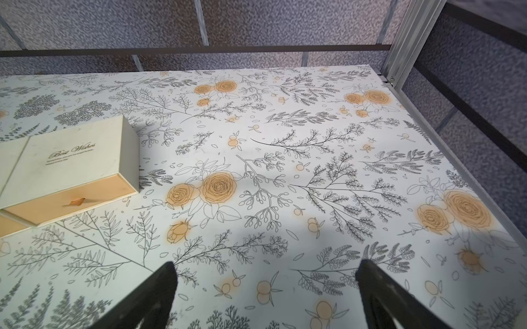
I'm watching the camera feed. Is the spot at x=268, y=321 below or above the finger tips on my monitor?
below

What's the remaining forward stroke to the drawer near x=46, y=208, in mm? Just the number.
71

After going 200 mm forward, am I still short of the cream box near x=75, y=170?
no

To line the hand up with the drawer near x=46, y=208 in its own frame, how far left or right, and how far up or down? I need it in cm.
20.2 to the left and 2.0 down

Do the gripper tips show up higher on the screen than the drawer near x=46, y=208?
no

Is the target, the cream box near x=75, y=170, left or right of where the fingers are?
left

